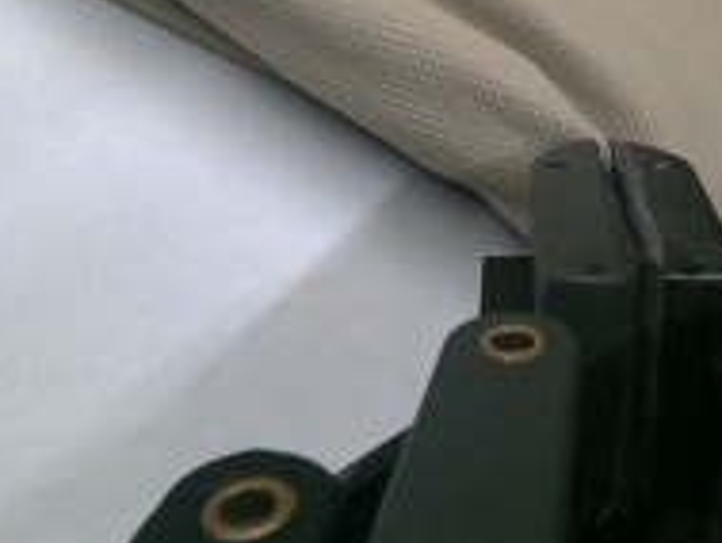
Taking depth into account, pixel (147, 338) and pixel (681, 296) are 60 millimetres apart.
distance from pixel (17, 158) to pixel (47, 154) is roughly 3 millimetres
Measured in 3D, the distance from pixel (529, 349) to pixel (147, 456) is 45 millimetres.
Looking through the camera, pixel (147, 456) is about 96 millimetres away.
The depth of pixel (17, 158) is 108 millimetres.
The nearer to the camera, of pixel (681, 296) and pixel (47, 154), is pixel (681, 296).
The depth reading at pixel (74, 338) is 100 millimetres.
